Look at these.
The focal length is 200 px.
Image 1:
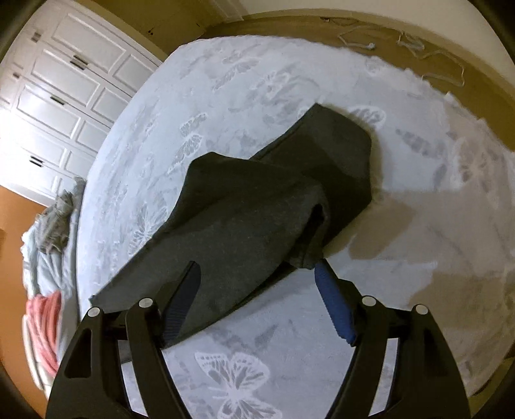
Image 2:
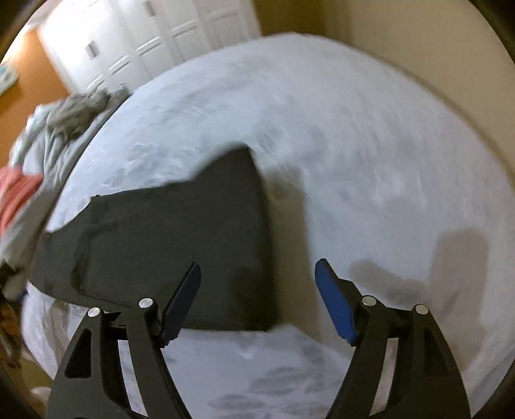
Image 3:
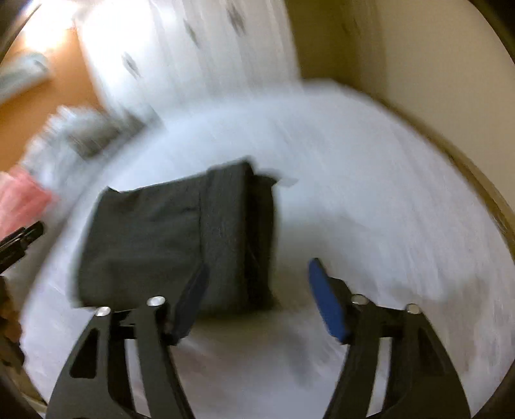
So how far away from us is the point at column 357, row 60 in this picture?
2.117 metres
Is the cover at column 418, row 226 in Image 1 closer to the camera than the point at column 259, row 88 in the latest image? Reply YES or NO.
YES
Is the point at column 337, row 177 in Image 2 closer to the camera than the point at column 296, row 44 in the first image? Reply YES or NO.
YES
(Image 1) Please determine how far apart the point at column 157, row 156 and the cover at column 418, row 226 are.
0.410 metres
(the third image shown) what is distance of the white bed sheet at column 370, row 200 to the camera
0.276 metres
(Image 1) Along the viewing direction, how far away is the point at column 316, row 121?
0.166 metres
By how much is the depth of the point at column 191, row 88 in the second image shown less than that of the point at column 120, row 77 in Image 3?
0.904 metres
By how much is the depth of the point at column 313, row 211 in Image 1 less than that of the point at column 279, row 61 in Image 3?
1.304 metres
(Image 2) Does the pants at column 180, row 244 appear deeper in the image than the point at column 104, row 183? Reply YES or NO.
NO
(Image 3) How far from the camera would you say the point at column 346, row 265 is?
0.213 metres
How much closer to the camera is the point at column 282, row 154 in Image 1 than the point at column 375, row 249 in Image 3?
0.039 metres
